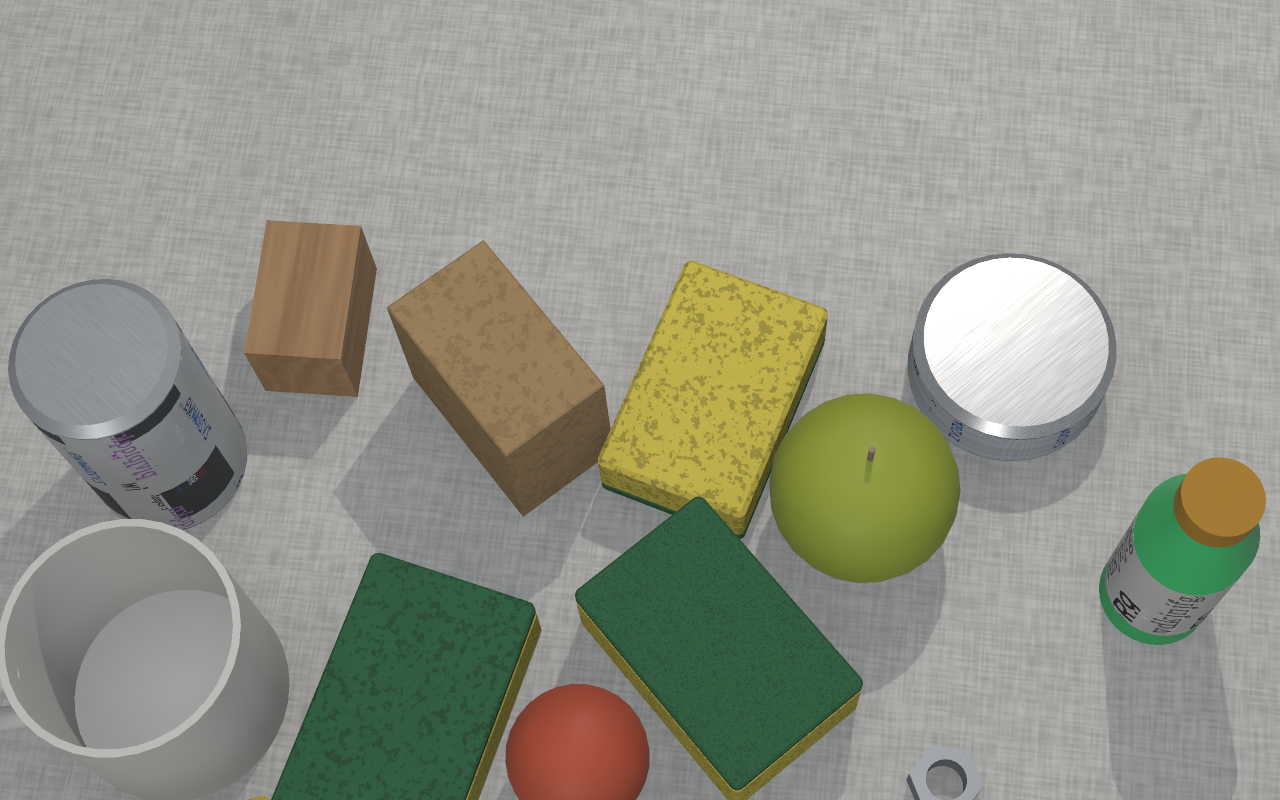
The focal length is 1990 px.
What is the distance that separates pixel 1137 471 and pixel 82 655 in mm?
451

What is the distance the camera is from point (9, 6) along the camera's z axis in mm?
954

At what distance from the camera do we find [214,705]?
2.407 feet

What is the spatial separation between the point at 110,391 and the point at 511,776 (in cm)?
21.2

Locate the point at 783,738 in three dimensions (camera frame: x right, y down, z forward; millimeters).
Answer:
(56, 131, 769)

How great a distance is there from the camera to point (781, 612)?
2.584 ft

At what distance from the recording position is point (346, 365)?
33.26 inches

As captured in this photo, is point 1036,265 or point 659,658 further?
point 1036,265

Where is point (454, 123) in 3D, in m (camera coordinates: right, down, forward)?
(-0.086, -0.128, 0.921)

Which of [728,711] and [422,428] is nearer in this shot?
[728,711]

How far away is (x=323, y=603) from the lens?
2.751 feet

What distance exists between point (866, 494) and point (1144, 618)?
0.125 metres

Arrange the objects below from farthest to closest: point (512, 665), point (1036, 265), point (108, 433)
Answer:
point (1036, 265), point (512, 665), point (108, 433)

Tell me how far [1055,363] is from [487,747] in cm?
28.2

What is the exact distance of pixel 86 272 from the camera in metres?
0.900

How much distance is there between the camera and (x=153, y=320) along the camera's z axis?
75.5cm

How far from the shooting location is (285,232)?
0.855m
